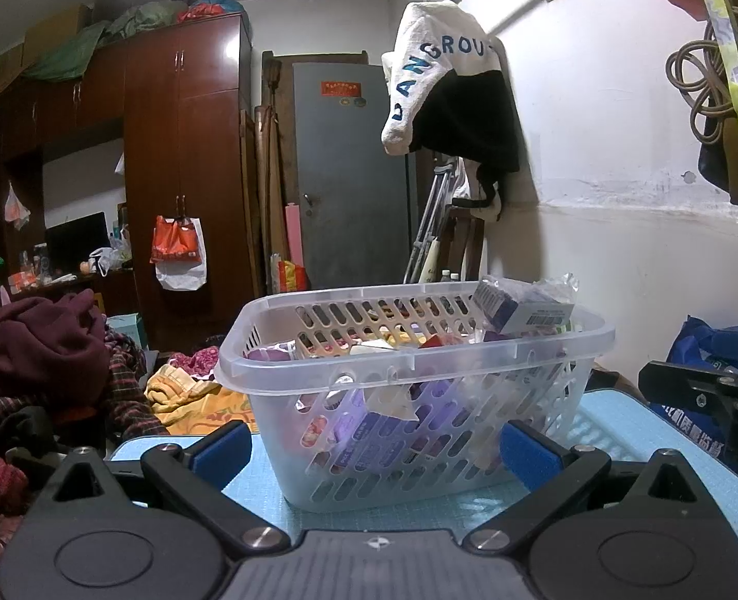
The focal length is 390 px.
From where the picture was taken, point (224,164) is about 2.07 metres away.
The distance from the camera to the pale blue gridded table located at (648,434) is 0.30 metres.
The translucent white perforated plastic basket located at (417,382) has a depth from the camera of 0.22 metres.
In camera coordinates, point (272,219) has a depth of 2.50 metres.
The camera sees point (150,182) at a depth of 2.00 metres.
Point (125,140) sits 1.91 metres from the camera.
Measured from the camera, point (226,312) is 2.25 metres away.
